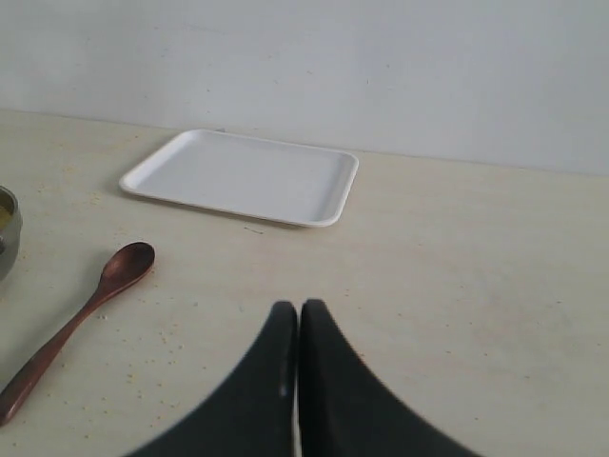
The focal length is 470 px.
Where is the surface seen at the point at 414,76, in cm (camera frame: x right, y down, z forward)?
(14.2, -16.7, 59.7)

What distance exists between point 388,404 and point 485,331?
0.346 meters

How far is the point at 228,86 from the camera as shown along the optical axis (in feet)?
2.146

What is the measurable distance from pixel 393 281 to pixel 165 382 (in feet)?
0.702

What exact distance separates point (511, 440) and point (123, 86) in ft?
2.094

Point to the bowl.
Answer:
[9, 234]

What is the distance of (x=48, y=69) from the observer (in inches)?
27.24

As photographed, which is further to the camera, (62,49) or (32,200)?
(62,49)

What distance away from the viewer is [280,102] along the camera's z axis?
65.4 centimetres

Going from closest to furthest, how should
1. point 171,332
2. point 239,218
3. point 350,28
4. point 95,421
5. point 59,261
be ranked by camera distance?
point 95,421, point 171,332, point 59,261, point 239,218, point 350,28

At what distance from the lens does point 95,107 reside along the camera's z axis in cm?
71.5

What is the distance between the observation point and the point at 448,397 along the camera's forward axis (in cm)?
32.8

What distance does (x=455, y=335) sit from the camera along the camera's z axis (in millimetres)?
378

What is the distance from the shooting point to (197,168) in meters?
0.605

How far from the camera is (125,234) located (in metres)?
0.475

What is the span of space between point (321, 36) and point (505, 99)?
0.244 metres

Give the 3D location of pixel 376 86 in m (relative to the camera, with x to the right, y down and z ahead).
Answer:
(0.096, -0.160, 0.613)

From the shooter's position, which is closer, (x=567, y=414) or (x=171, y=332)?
(x=567, y=414)
